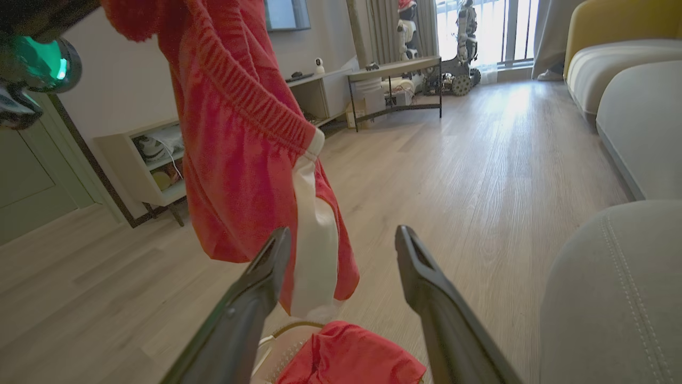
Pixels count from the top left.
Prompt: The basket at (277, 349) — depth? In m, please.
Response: Its depth is about 0.504 metres.

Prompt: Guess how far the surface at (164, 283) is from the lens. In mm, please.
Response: Looks like 965 millimetres.

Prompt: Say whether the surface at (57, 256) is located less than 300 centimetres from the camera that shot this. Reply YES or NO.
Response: YES

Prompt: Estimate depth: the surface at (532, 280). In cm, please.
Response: Roughly 66.6 centimetres.

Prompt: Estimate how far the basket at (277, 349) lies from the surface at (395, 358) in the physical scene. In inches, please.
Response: Close to 9.0 inches.

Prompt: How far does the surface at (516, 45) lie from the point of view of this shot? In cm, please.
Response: The surface at (516, 45) sits about 309.9 centimetres away.

